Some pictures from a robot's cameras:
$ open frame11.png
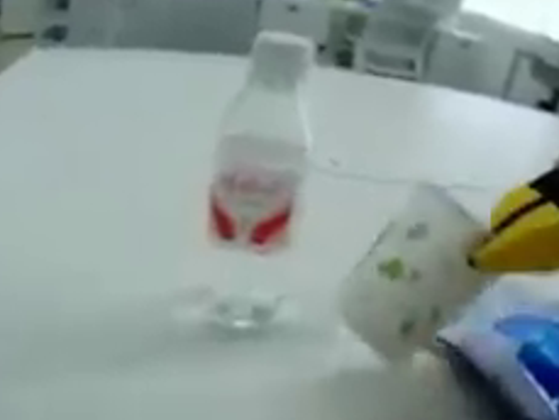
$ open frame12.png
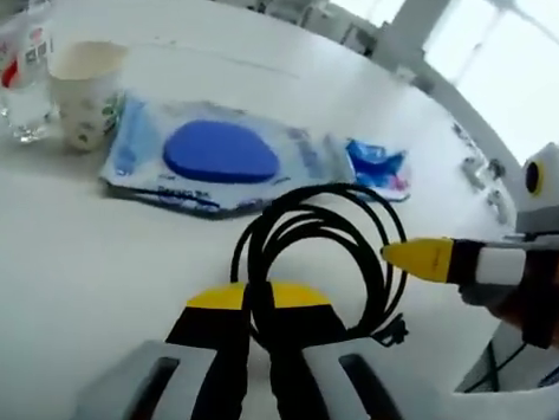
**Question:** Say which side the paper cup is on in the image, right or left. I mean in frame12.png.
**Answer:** Left.

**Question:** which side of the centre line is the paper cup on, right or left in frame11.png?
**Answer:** Right.

